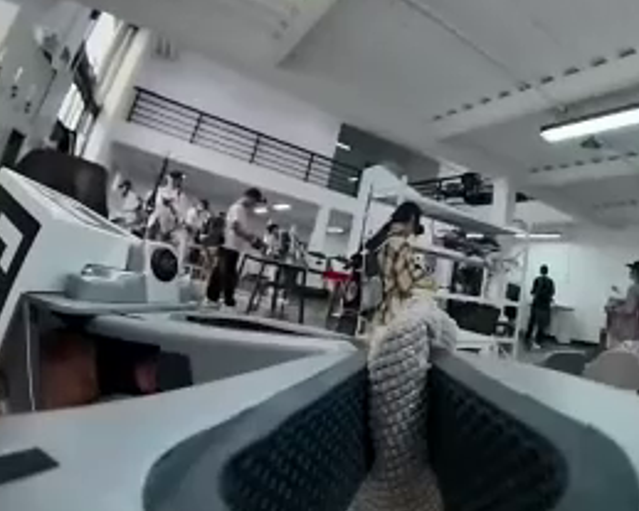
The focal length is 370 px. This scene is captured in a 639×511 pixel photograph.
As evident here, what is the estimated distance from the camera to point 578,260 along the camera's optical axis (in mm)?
4814

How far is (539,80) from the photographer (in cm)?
260.6

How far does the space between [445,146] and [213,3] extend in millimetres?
3070

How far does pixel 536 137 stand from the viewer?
3.67 m

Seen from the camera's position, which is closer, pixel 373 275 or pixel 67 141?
pixel 373 275

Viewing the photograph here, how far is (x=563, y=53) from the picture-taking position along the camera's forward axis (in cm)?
214.5

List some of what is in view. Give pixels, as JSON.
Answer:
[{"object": "grey cloth", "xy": [403, 507]}]

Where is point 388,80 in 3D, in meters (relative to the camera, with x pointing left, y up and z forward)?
(-0.643, 1.720, 3.362)

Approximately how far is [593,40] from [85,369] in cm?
308.4

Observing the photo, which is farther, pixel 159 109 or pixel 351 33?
pixel 159 109

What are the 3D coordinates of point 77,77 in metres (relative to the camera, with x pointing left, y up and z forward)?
(3.662, 2.362, 4.799)

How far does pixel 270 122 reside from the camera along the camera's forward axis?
19.614 feet

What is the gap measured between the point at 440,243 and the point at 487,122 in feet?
4.61

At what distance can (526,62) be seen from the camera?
2422 mm

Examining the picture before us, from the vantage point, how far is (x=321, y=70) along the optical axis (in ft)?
11.39

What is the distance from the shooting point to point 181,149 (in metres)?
6.23

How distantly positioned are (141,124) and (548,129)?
259.07 inches
